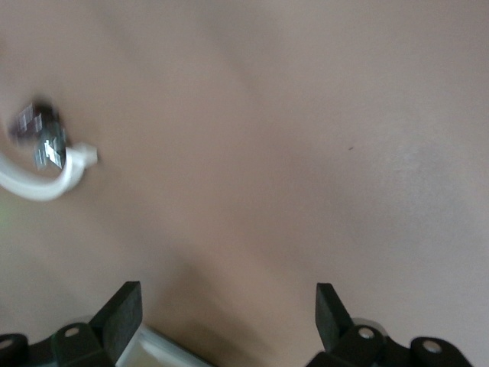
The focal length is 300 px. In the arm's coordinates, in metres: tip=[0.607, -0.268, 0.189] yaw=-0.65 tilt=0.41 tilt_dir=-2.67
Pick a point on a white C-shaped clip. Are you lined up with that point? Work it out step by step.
White C-shaped clip: pixel (31, 186)
Where the gripper would land: (268, 168)
Offset right in the picture ≈ -0.330 m
Offset up in the picture ≈ -0.046 m
Picture right, in the arm's axes = (cos(yaw), sin(yaw)) = (cos(-0.65), sin(-0.65)) = (0.796, -0.605)
Picture up, in the arm's axes = (-sin(yaw), cos(yaw)) = (0.605, 0.796)
Move = offset right · picture right + offset up · picture up = -0.330 · (0.796, -0.605) + (-0.046) · (0.605, 0.796) = (-0.291, 0.163) m
Goal = tip + move = (0.607, -0.268) + (-0.291, 0.163) = (0.316, -0.105) m
Length of the move = √((-0.291)² + 0.163²) = 0.334 m
Lined up (within 0.02 m)? 0.334 ≥ 0.02, so no
